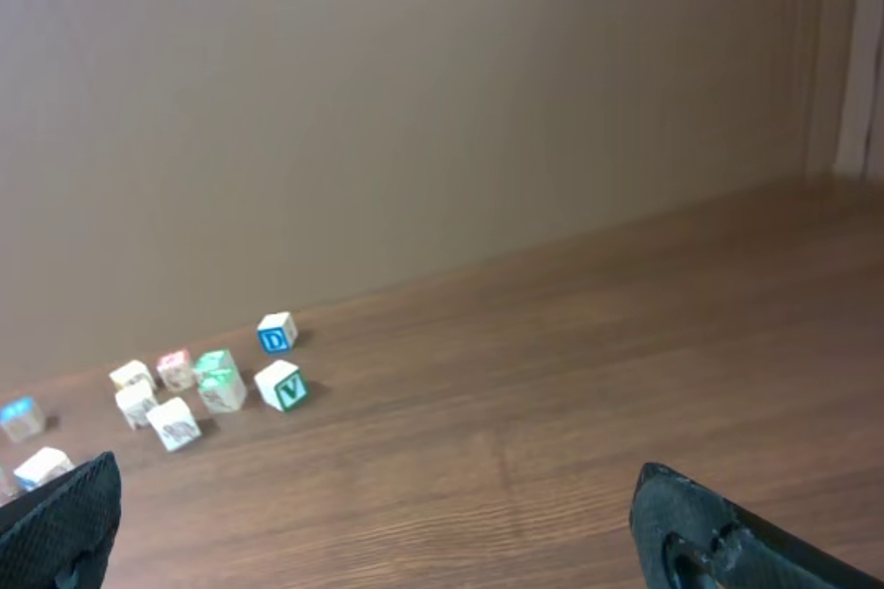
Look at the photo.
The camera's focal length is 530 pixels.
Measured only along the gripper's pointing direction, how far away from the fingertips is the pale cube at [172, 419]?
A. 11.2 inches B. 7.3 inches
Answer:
A.
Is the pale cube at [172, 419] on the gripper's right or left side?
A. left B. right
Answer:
A.
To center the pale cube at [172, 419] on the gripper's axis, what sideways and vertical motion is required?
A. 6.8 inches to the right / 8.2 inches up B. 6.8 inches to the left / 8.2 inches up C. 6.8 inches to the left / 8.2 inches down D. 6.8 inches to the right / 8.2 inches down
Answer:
C.
